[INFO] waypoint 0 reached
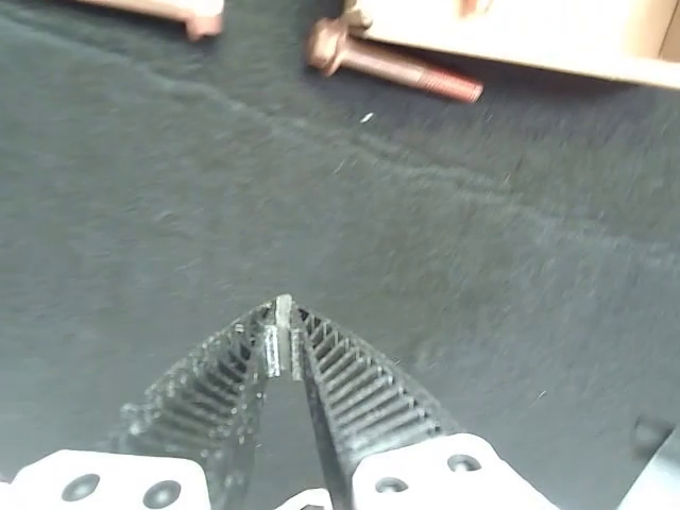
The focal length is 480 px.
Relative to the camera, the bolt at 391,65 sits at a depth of 177 mm.
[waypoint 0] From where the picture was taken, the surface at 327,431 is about 90 mm away.
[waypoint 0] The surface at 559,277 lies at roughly 227 mm from the camera.
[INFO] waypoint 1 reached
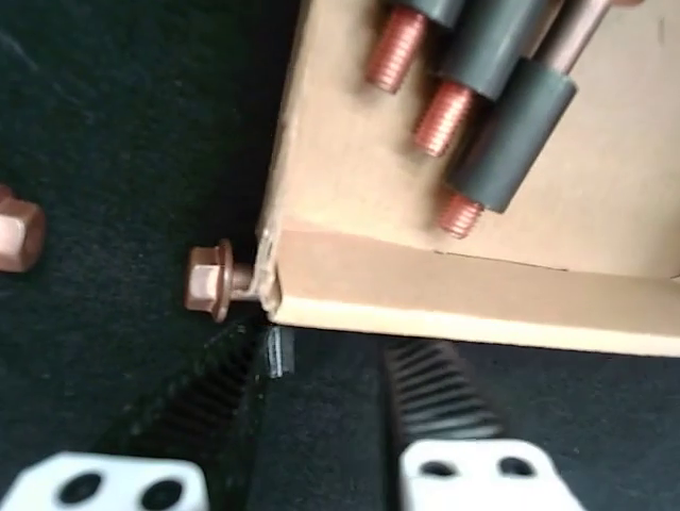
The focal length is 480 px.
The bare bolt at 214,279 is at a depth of 119 mm.
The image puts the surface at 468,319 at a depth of 110 mm.
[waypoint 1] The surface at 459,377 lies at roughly 91 mm from the camera.
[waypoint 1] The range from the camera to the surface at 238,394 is 95 mm.
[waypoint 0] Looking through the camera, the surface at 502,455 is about 265 mm away.
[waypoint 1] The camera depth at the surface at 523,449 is 77 mm.
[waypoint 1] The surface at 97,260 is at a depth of 127 mm.
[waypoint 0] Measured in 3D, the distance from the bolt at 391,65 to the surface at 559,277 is 127 mm.
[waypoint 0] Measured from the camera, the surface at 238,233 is 196 mm away.
